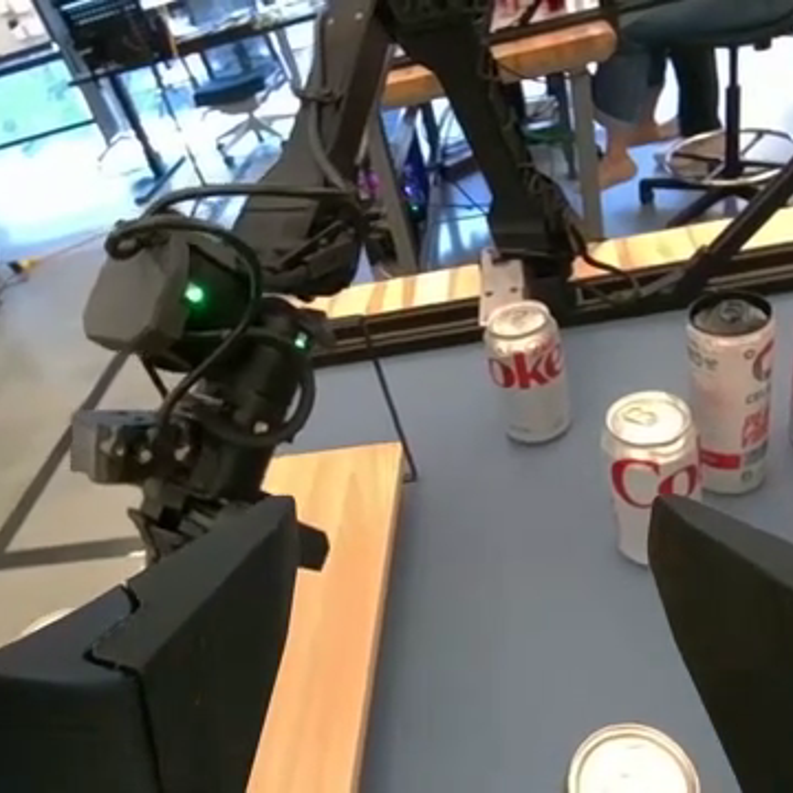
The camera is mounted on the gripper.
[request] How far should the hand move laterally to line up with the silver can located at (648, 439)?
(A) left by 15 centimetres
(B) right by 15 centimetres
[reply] B
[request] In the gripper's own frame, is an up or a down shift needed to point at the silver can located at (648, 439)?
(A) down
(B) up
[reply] A
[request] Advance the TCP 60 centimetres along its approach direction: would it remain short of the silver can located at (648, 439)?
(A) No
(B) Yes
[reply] A
